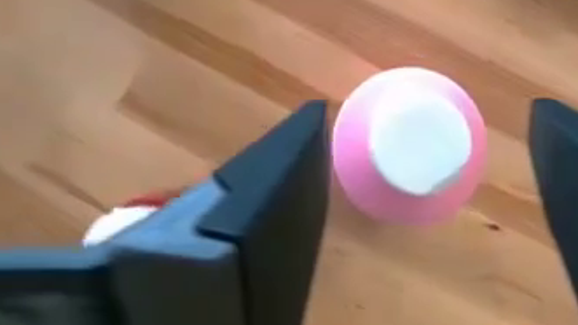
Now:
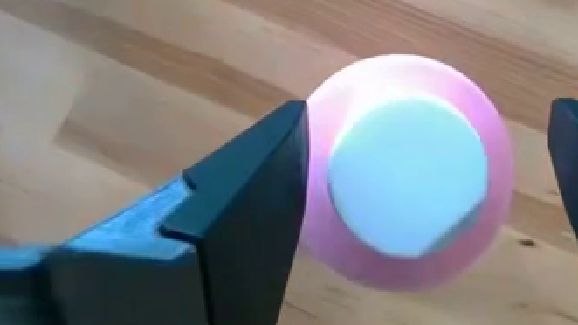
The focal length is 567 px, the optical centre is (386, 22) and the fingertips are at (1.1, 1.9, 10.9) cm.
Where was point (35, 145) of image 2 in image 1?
[99, 110]
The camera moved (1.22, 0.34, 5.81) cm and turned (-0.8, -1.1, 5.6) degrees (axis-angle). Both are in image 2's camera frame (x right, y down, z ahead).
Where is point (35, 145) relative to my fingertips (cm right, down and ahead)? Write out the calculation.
In image 1: (99, 110)
Lens distortion: small
With the camera's turn undone = (99, 110) rotated by (0.8, 1.1, -5.6) degrees = (123, 128)
Shift in x = 123 − 35 = 88 px
Pixels from centre = 123 − 386 = -263 px
Depth = (focal length × move right − pixels from centre × move ahead) ÷ shift = (567 × 1.22 − (-263) × 5.81) ÷ 88 = (691.74 − (-1528.03)) ÷ 88 = 2219.77 ÷ 88 = 25.2 cm
Right of the camera ≈ -15.8 cm
Down from the camera ≈ 5.6 cm
From the fingertips = (right, down, depth) − fingertips = (-15.8, 5.6, 25.2) − (1.1, 1.9, 10.9) = (-16.9, 3.7, 14.3) cm
If I closed now, would that point be between the fingertips? no
